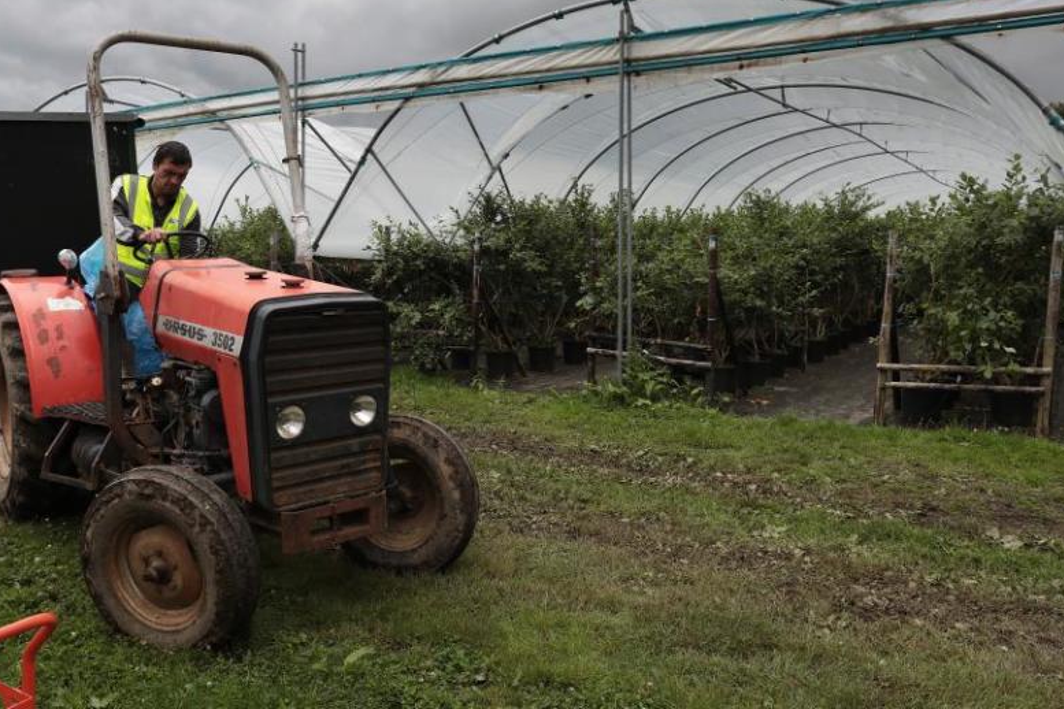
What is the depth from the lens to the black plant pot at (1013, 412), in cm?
697.7
